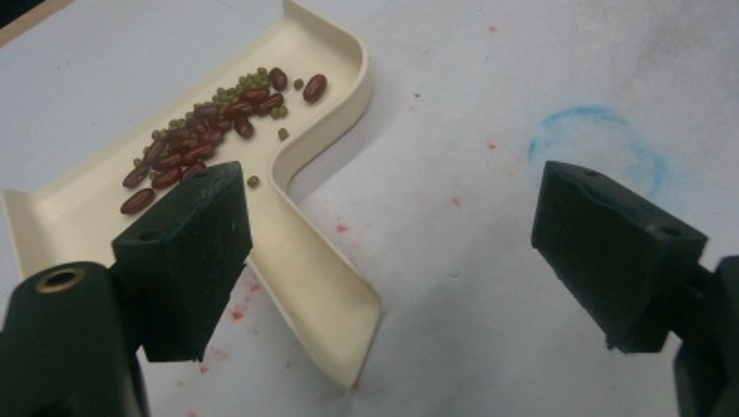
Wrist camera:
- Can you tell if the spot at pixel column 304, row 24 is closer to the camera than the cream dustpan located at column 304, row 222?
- No.
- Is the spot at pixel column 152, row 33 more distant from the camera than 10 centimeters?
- Yes.
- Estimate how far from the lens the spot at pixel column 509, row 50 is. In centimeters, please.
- 18.5 centimeters or so.
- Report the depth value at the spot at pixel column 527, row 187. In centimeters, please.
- I'd say 14.8 centimeters.
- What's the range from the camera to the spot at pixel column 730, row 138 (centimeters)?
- Around 14.0 centimeters.
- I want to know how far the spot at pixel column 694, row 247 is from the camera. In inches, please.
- 2.6 inches from the camera.
